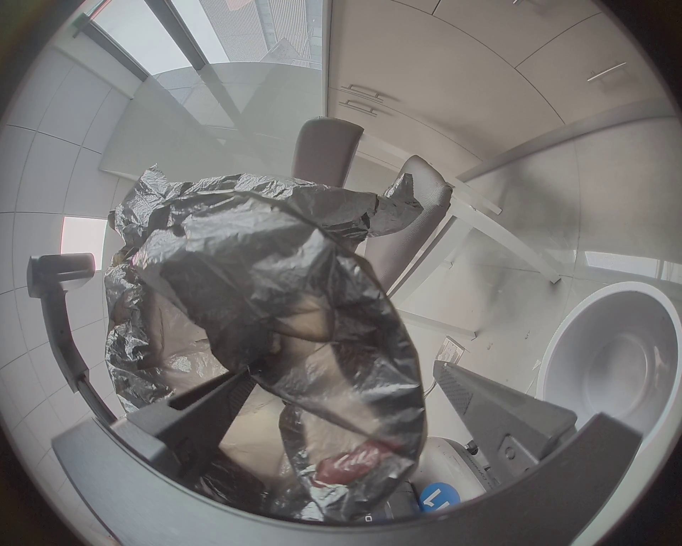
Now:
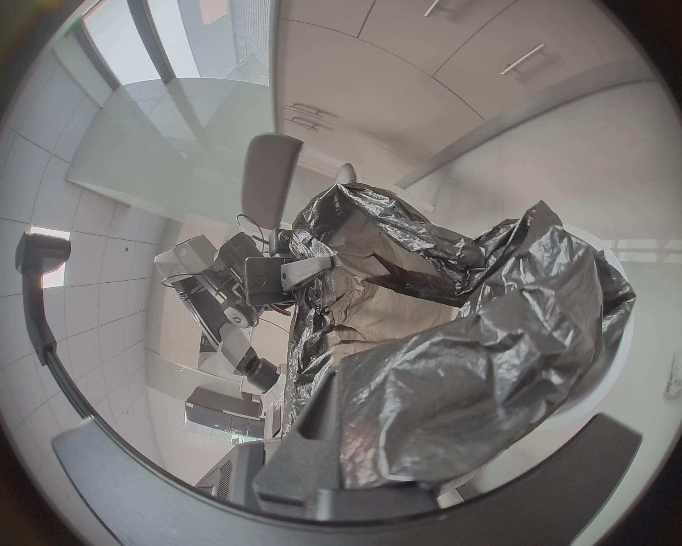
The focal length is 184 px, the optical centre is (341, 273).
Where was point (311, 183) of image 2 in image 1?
[367, 175]
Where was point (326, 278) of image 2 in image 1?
moved
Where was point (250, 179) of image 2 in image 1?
[302, 168]
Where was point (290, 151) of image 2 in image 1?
[349, 138]
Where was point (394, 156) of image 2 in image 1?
[459, 148]
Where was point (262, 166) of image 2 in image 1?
[316, 155]
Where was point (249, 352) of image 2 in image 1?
hidden
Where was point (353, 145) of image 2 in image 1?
[415, 133]
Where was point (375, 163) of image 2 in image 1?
[436, 154]
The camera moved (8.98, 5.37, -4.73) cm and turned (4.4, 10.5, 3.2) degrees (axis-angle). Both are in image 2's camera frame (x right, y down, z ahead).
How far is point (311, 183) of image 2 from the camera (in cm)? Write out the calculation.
Match in image 1: (367, 175)
Lens distortion: too large to triangulate
Depth by eye ≈ 101.8 cm
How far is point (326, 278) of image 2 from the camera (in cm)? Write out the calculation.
Match in image 1: it moved, so can't triangulate
Depth by eye ≈ 15.6 cm
